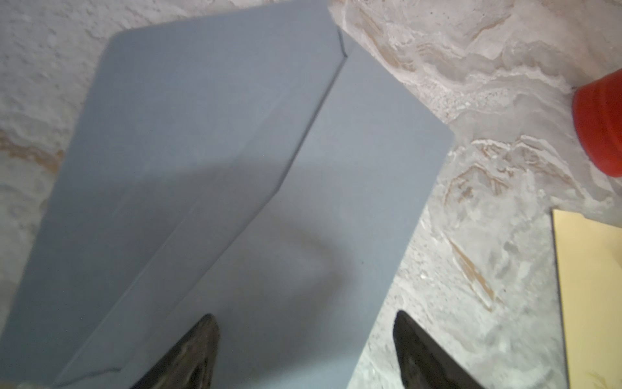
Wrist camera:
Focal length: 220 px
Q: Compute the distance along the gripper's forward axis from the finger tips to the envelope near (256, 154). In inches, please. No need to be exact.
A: 2in
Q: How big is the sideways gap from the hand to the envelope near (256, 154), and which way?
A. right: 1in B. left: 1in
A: B. left: 1in
